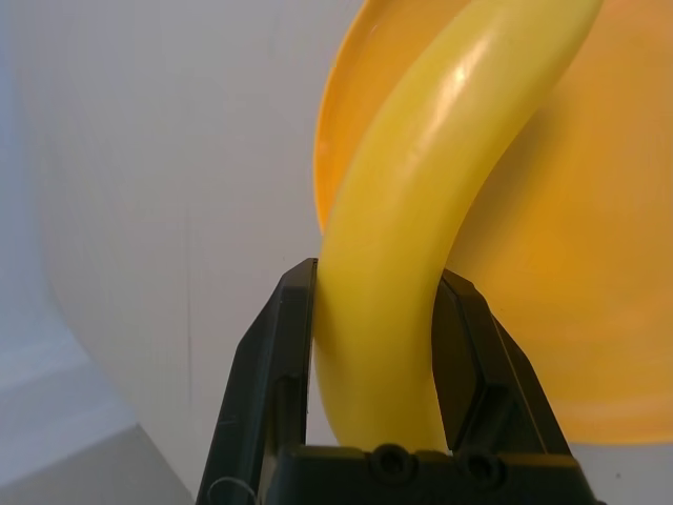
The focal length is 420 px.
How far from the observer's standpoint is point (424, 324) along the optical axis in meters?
0.114

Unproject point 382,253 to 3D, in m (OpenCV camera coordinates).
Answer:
(0.012, 0.000, 0.105)

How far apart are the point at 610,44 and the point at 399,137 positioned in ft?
0.326

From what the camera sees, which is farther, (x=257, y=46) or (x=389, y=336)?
(x=257, y=46)

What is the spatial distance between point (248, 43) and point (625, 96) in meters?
0.211

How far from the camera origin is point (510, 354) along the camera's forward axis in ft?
0.303

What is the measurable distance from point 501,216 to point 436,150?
0.302 feet

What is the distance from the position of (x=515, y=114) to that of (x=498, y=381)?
6.3cm

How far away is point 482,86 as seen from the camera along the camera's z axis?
9.8 cm

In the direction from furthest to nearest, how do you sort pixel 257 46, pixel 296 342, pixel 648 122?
pixel 257 46 > pixel 648 122 > pixel 296 342

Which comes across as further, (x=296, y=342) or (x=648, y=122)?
(x=648, y=122)

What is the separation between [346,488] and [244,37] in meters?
0.275

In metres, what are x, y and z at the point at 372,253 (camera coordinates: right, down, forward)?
(0.009, 0.000, 0.106)

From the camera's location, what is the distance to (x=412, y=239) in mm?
104

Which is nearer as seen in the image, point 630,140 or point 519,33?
point 519,33

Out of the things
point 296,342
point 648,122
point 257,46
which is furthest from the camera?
point 257,46

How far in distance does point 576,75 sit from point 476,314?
107mm

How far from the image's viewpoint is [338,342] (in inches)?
4.54

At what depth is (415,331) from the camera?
11.2 cm

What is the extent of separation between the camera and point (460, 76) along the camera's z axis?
9.8 cm

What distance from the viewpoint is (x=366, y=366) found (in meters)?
0.113

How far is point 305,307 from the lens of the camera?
0.100m

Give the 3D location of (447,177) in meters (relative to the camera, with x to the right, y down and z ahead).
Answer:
(0.027, -0.019, 0.101)
